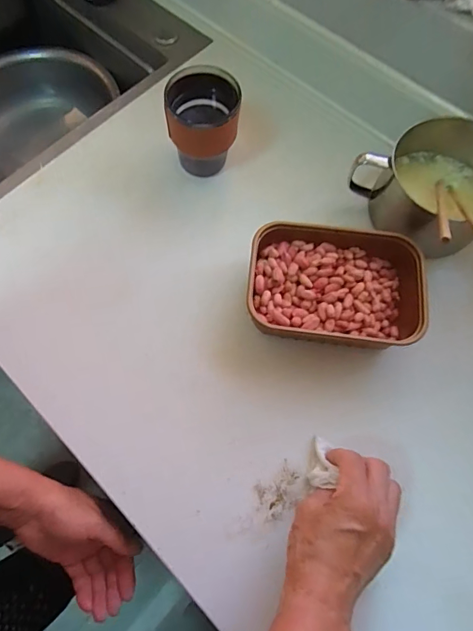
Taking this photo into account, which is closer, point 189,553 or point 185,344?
point 189,553

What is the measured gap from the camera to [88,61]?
775 mm

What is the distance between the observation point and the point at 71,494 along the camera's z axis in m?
0.41

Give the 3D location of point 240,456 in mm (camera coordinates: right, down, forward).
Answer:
(2, 148, 435)

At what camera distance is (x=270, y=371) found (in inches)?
18.58

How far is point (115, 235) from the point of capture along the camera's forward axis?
0.53 metres

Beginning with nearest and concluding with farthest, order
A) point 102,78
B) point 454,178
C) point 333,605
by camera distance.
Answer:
point 333,605 < point 454,178 < point 102,78

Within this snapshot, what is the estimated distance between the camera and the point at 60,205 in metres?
0.53

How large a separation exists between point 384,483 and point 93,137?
546 millimetres

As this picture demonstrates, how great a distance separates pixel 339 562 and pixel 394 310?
0.880 ft

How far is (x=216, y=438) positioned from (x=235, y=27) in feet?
1.91

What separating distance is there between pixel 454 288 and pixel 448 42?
285 millimetres

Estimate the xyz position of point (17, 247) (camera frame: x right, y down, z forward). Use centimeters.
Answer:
(-28.5, -8.8, 50.5)

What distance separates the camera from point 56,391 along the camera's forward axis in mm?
449

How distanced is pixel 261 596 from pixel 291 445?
0.461 ft

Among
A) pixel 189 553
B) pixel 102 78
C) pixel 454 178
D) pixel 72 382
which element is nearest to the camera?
pixel 189 553

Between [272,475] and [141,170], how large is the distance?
41.6cm

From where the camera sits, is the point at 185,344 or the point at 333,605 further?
the point at 185,344

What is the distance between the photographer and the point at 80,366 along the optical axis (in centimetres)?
46.6

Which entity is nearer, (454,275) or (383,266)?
(383,266)

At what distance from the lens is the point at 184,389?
0.47 meters

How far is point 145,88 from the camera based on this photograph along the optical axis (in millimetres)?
598

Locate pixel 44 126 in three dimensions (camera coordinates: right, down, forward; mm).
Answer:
(-397, -388, 806)
